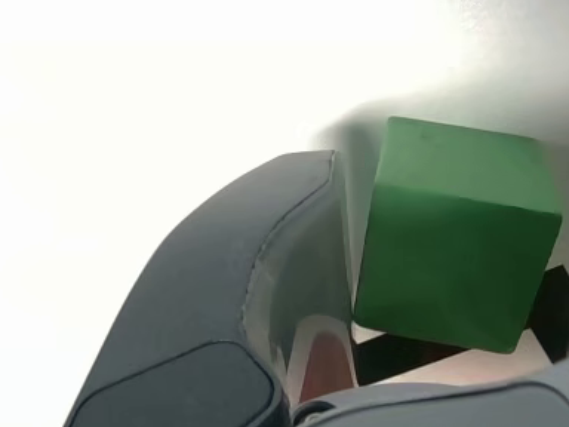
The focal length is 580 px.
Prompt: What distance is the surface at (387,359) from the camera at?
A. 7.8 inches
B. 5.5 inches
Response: A

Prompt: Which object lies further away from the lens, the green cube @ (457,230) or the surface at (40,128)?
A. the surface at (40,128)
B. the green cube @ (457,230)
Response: A

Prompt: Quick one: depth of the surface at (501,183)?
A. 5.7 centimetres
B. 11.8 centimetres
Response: B

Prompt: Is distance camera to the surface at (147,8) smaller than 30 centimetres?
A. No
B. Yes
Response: B

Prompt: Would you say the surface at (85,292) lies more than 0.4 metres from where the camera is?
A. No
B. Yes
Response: A

